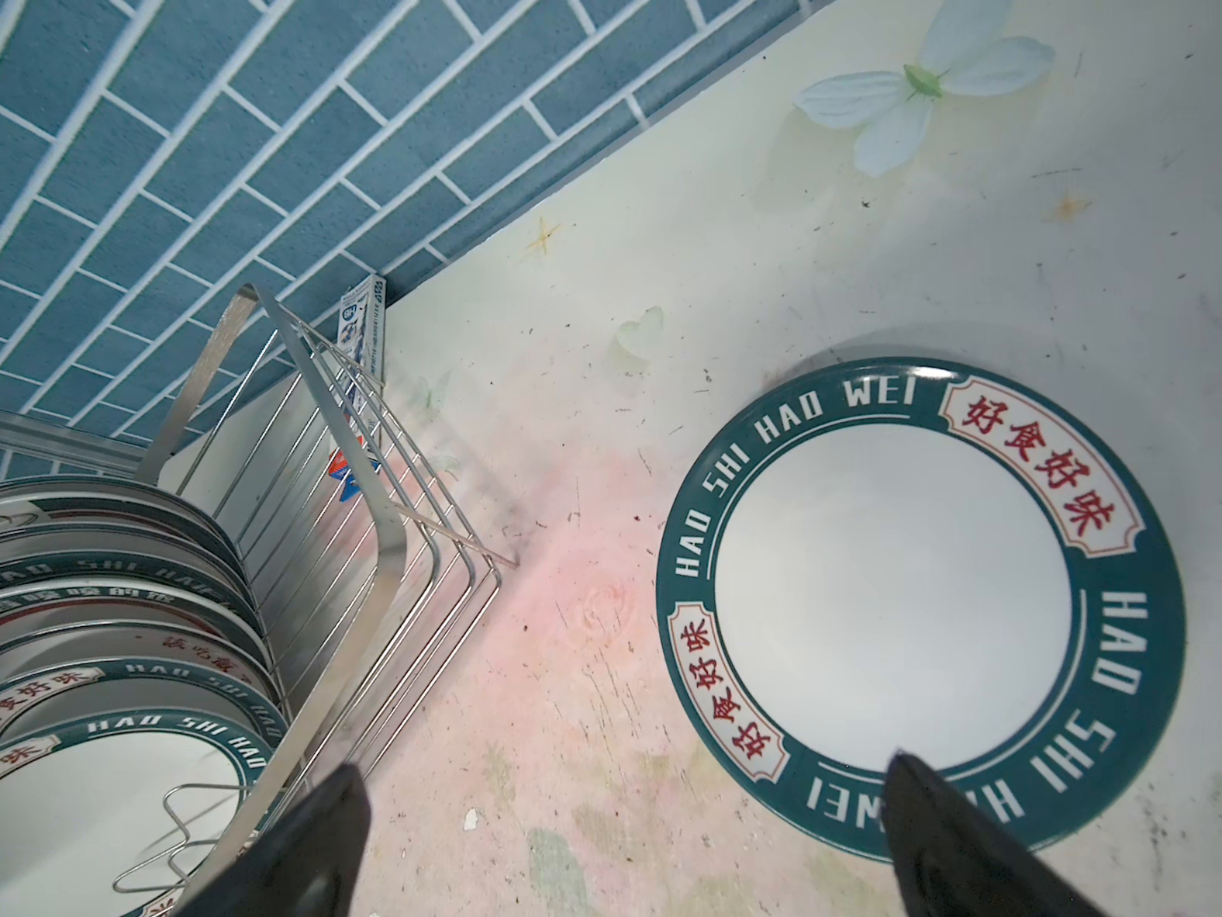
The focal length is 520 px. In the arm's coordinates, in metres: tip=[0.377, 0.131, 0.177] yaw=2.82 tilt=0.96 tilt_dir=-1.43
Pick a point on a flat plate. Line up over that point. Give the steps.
Flat plate: pixel (902, 596)
Where the gripper would land: (812, 734)
Offset right in the image ≈ 0.042 m
Offset up in the image ≈ 0.051 m
Image right, in the arm's axes = (cos(yaw), sin(yaw)) = (cos(2.82), sin(2.82)) = (-0.949, 0.316)
Image up, in the arm's axes = (-sin(yaw), cos(yaw)) = (-0.316, -0.949)
Move = offset right × image right + offset up × image up = 0.042 × (-0.949, 0.316) + 0.051 × (-0.316, -0.949) = (-0.056, -0.035) m
Target = tip + move = (0.377, 0.131) + (-0.056, -0.035) = (0.321, 0.096) m
Distance to move = √((-0.056)² + (-0.035)²) = 0.066 m
Lined up to begin with (within 0.02 m)? 0.066 ≥ 0.02, so no
